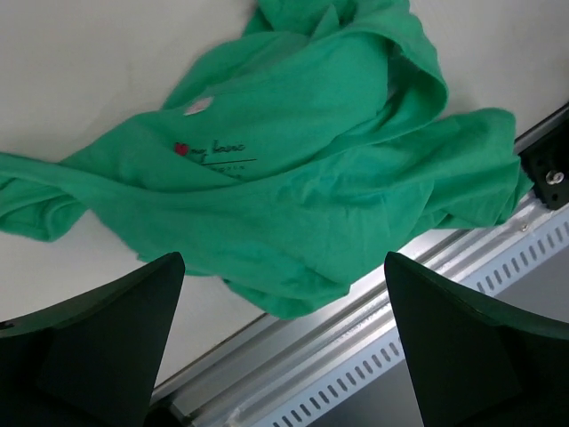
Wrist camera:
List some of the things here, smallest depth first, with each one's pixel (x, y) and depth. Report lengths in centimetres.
- green cloth: [302, 149], 22.8 cm
- perforated metal rail: [543, 234], 35.8 cm

